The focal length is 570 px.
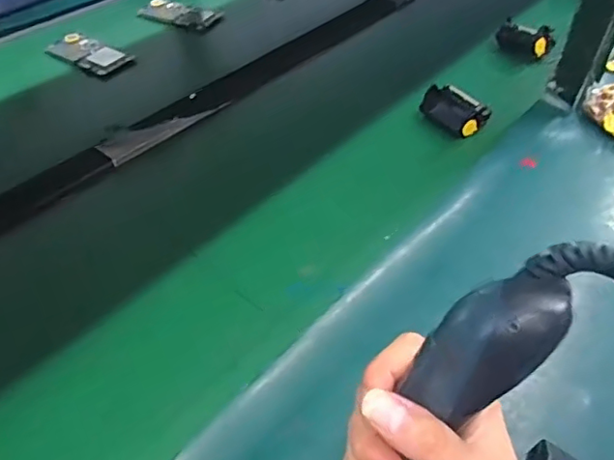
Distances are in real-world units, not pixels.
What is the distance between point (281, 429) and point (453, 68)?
0.688 meters

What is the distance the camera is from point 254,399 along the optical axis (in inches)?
16.31

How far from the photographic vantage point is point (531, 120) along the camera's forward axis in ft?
2.308

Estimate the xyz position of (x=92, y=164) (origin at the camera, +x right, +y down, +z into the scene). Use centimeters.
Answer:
(-23.8, -7.2, 62.5)

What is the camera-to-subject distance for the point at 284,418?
0.412 meters

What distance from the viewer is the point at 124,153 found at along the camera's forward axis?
2.064 feet

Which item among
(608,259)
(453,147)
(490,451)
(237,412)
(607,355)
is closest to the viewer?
(608,259)

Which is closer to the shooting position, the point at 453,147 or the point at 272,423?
the point at 272,423

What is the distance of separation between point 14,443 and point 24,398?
3.5 centimetres

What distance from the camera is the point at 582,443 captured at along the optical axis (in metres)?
0.438

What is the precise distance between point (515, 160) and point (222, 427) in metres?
0.460

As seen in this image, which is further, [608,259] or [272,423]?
[272,423]

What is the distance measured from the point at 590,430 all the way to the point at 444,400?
0.253 m

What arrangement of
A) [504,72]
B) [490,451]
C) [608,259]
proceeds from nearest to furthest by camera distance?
[608,259] < [490,451] < [504,72]

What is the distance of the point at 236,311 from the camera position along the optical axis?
1.574ft

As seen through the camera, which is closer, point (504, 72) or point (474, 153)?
point (474, 153)

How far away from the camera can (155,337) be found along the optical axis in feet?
1.535

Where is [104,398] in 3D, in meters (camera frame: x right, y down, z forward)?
(-0.156, 0.130, 0.435)

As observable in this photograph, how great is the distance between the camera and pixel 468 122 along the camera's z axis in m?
0.684

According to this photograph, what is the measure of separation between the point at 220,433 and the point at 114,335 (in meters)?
0.133

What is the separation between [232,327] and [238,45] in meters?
0.647

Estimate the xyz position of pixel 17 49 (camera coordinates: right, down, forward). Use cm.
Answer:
(-40.6, -25.3, 78.7)

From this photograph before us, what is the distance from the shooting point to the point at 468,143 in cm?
67.8
